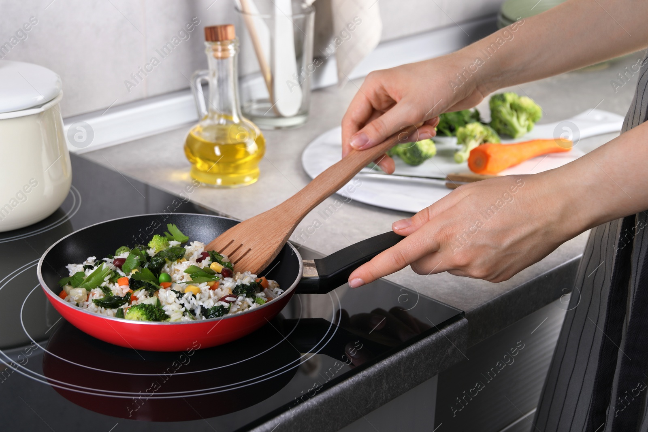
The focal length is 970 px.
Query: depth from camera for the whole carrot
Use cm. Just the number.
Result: 117.6
